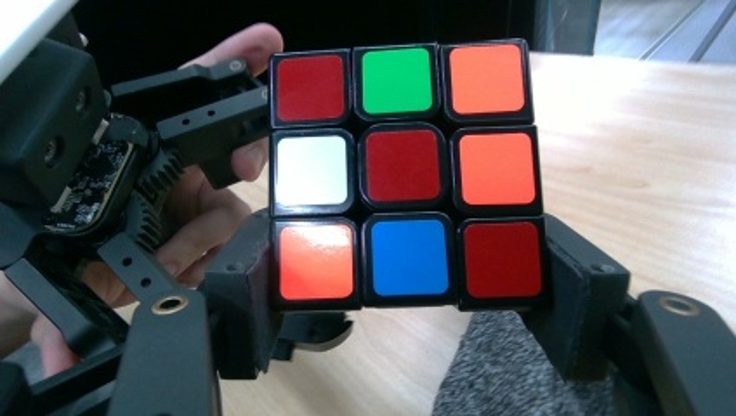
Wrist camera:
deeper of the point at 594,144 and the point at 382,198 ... point at 594,144
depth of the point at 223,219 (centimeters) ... 18.3
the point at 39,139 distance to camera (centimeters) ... 9.4
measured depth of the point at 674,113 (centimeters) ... 35.6
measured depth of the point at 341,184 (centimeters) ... 8.2
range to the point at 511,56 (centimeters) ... 8.3
